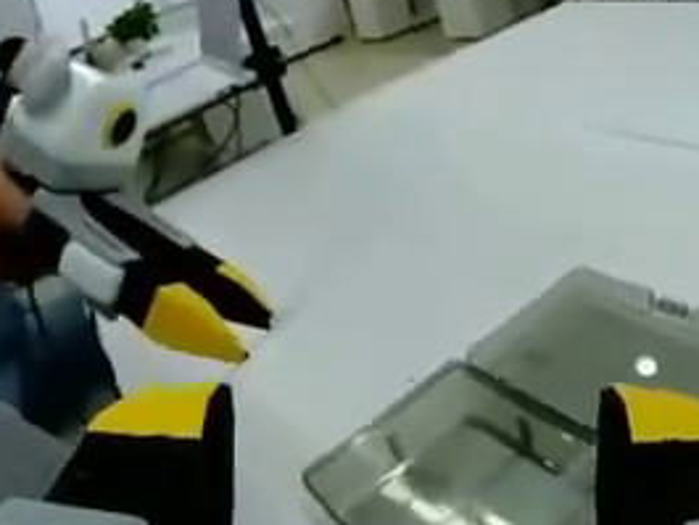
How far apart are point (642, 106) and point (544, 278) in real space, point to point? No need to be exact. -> 34 cm.
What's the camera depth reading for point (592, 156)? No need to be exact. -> 54 cm.
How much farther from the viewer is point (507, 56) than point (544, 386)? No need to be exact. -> 62 cm.
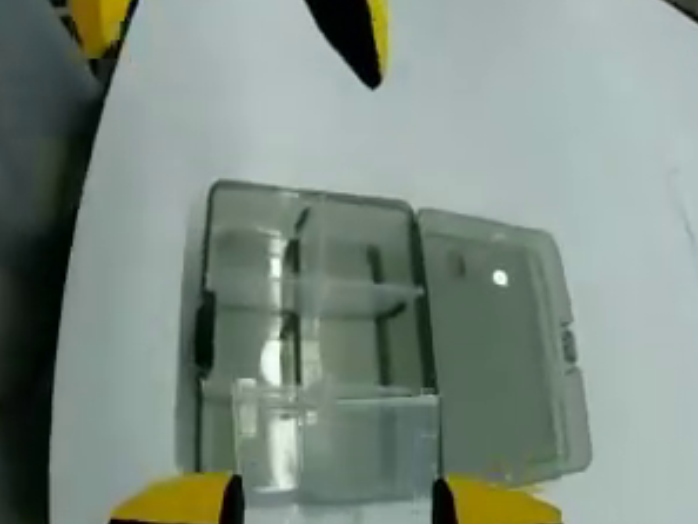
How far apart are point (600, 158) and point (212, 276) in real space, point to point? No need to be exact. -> 40 cm.
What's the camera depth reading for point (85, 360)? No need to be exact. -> 24 cm.
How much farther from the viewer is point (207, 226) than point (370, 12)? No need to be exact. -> 7 cm.
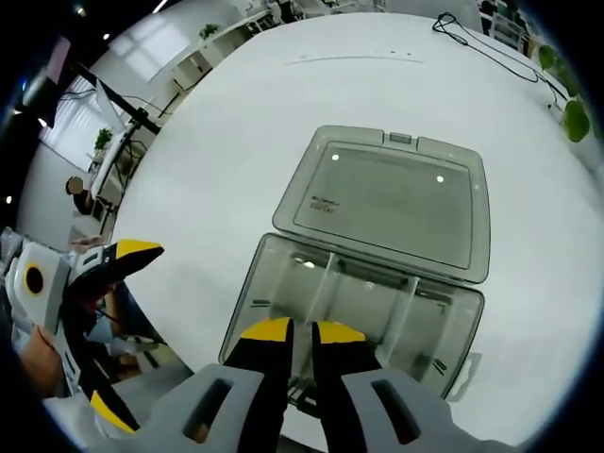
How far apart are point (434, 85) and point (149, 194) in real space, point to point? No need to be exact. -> 57 cm.
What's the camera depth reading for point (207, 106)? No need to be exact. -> 39 cm.
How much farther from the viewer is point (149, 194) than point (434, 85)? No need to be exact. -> 16 cm.
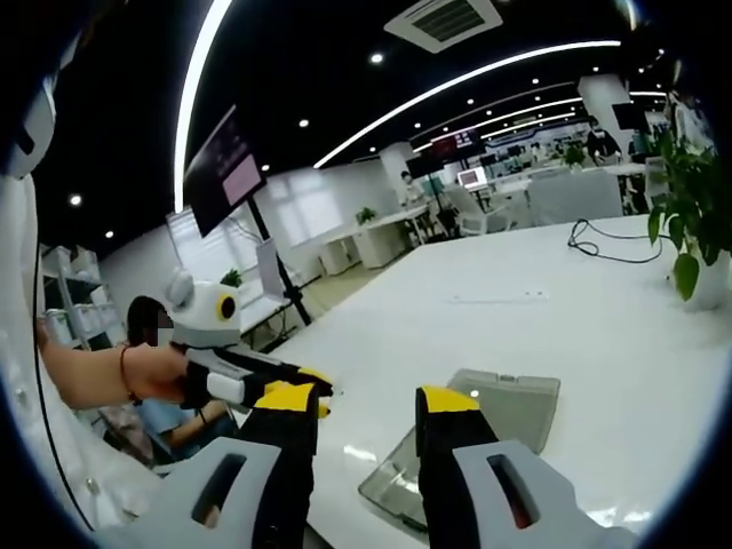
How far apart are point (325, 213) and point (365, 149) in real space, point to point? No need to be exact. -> 207 cm.
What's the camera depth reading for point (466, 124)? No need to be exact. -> 490 cm.
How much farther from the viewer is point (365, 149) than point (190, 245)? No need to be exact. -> 183 cm.
